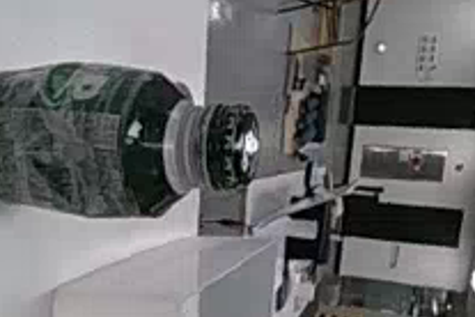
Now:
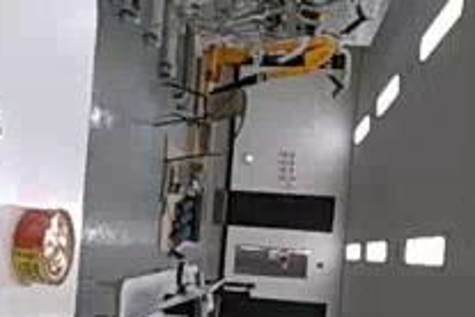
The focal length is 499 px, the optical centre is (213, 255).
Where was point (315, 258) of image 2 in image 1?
[454, 159]
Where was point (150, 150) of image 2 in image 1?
[273, 42]
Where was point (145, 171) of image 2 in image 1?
[268, 66]
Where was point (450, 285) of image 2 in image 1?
out of view
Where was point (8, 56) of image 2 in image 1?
out of view
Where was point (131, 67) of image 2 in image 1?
out of view
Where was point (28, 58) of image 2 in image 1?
out of view
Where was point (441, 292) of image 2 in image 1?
out of view
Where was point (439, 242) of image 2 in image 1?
out of view
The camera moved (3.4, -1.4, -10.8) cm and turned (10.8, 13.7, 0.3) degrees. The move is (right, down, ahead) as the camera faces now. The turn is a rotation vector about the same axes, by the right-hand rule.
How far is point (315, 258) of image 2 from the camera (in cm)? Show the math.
In image 1: (454, 159)
Lens distortion: small
Without the rotation = (454, 159) rotated by (-10.8, -13.7, -0.3) degrees = (317, 258)
Disparity in x = 317 - 315 = 2 px, too small to triangulate
Depth by eye ~ 777.2 cm
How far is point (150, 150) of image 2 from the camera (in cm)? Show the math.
In image 1: (273, 42)
Lens distortion: small
Without the rotation = (273, 42) rotated by (-10.8, -13.7, -0.3) degrees = (152, 146)
Disparity in y = 146 - 150 = -4 px, too small to triangulate
Depth by eye ~ 444.1 cm
